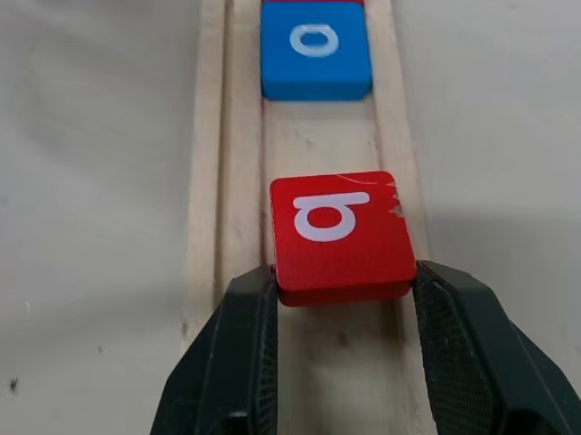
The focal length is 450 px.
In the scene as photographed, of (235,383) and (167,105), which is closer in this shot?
(235,383)

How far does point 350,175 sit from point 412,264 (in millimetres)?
27

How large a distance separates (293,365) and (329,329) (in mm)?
12

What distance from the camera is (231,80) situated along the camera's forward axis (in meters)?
0.14

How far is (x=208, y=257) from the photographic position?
115mm

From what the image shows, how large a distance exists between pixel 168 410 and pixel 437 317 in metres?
0.05

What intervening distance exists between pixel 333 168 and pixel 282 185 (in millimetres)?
28

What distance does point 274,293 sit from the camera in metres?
0.09

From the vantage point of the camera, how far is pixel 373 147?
0.13m

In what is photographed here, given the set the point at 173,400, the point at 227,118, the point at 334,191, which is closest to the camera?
the point at 173,400

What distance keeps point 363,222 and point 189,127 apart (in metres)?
0.07

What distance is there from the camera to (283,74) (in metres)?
0.13

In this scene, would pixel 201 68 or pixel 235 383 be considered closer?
pixel 235 383

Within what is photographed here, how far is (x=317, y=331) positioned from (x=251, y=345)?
0.04 m

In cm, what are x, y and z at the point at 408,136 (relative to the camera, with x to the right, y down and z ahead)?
(3.5, -2.4, 13.3)

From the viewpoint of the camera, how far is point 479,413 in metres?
0.06

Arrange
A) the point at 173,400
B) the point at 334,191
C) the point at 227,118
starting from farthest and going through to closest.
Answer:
the point at 227,118 → the point at 334,191 → the point at 173,400

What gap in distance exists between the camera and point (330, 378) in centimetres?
10.6

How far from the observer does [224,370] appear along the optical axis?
0.06 meters

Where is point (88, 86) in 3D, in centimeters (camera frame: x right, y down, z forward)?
(-6.4, -4.1, 14.5)

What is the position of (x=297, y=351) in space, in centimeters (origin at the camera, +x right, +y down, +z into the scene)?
(0.2, 3.2, 10.7)

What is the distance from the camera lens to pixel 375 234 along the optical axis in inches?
3.82

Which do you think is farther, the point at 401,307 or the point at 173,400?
the point at 401,307
